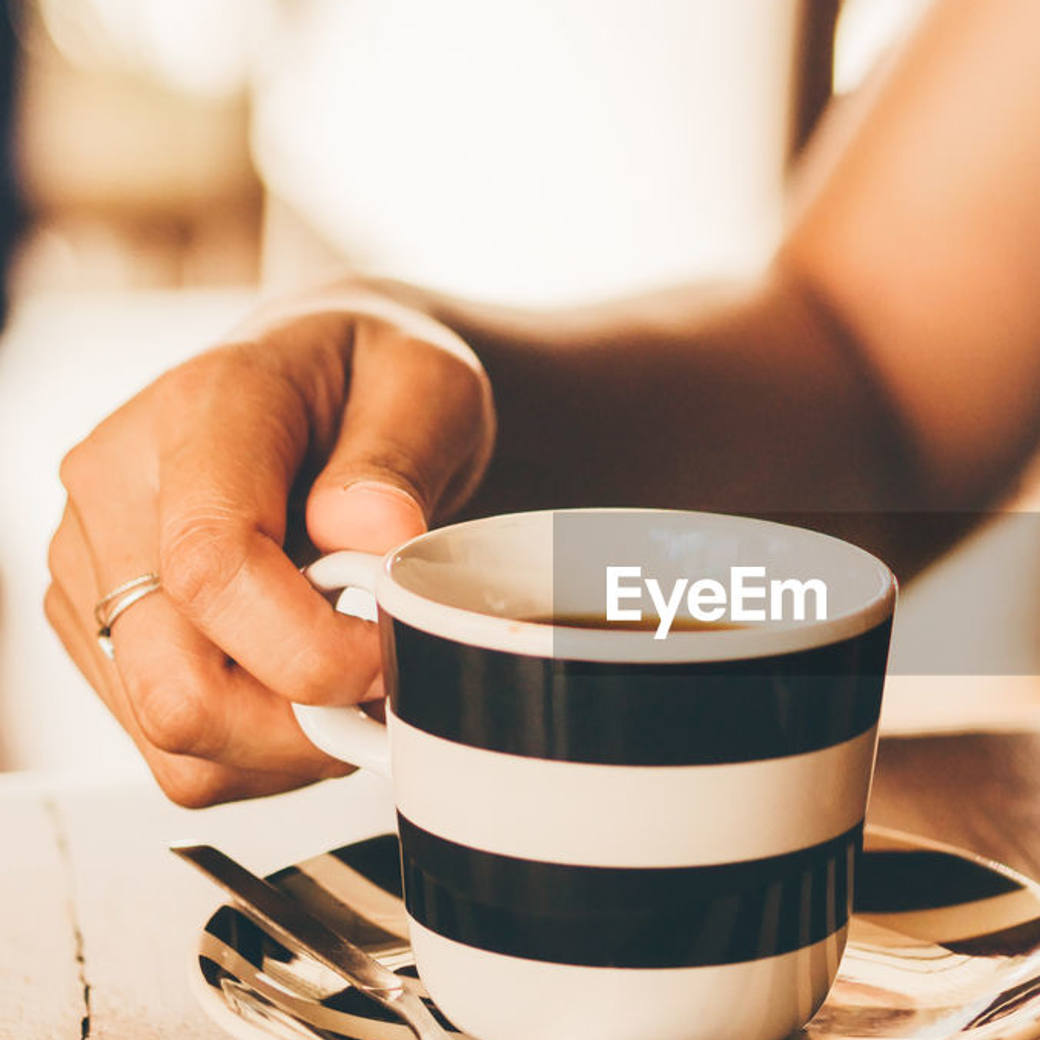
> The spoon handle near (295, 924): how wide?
7 mm
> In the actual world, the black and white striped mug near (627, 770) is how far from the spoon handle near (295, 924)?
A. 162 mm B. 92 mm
B
